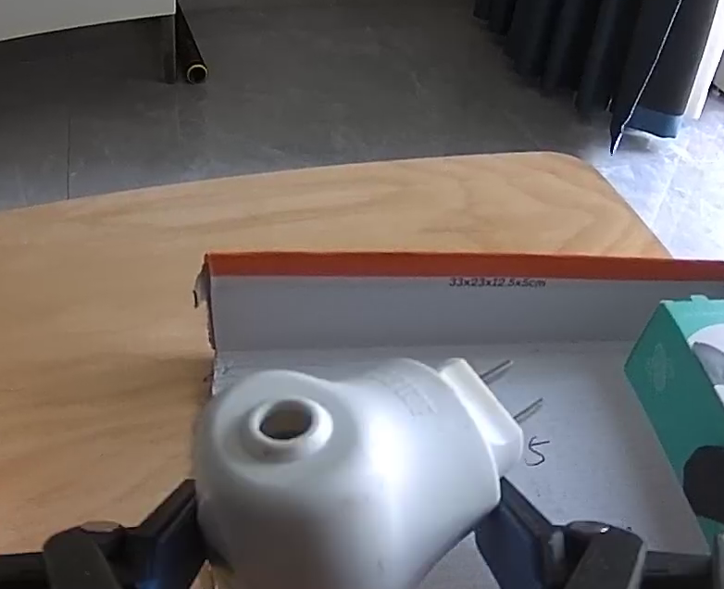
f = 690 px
The surface at (296, 551) to the surface at (380, 56), how far? -> about 53.2 in
Depth of the surface at (721, 186) from the viewer? -> about 46.2 in
Determine whether the surface at (380, 56) is located at a distance greater than 30 in from the camera. -> yes
how far away is the surface at (649, 68) from the camera in this shot -> about 40.2 in
If you measured from the camera, would the surface at (296, 551) or the surface at (252, 123) be closer? -> the surface at (296, 551)
Of the surface at (30, 490) and the surface at (388, 232), which lies nearer to the camera? -> the surface at (30, 490)
Find the real distance, not the image one, between the surface at (649, 68) and the surface at (252, 123). -> about 26.1 in
What's the spatial distance between the surface at (30, 490) and the surface at (721, 186)? -> about 50.3 in
